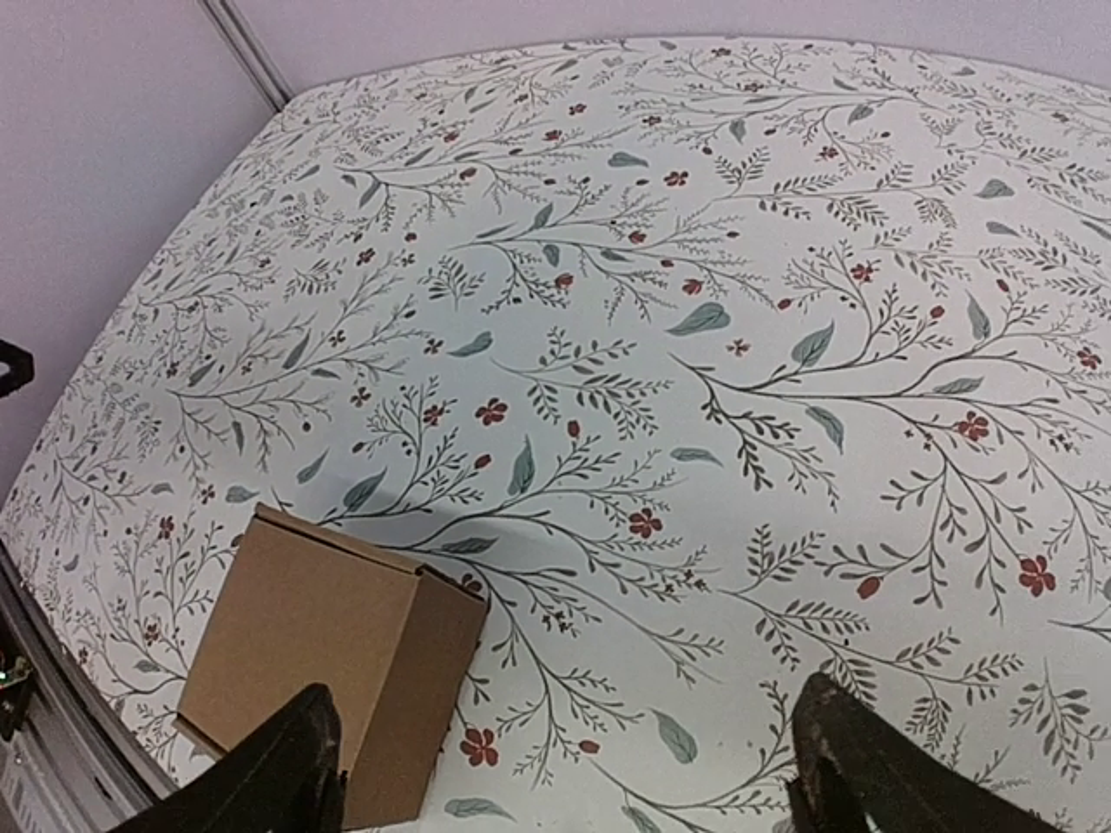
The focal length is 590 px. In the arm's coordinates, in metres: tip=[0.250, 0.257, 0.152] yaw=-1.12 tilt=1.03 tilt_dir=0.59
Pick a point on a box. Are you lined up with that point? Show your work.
Box: pixel (318, 606)
Where the gripper would land if lowered straight down: (649, 736)
Gap right in the picture ≈ -0.120 m
Gap up in the picture ≈ 0.047 m
Picture right, in the arm's axes = (cos(yaw), sin(yaw)) = (cos(-1.12), sin(-1.12)) = (0.436, -0.900)
Picture up, in the arm's axes = (-sin(yaw), cos(yaw)) = (0.900, 0.436)
Move = gap right × picture right + gap up × picture up = -0.120 × (0.436, -0.900) + 0.047 × (0.900, 0.436) = (-0.010, 0.128) m
New position = tip + move = (0.250, 0.257) + (-0.010, 0.128) = (0.240, 0.385) m
Length of the move = √((-0.010)² + 0.128²) = 0.128 m
Lined up (within 0.02 m)? 0.128 ≥ 0.02, so no
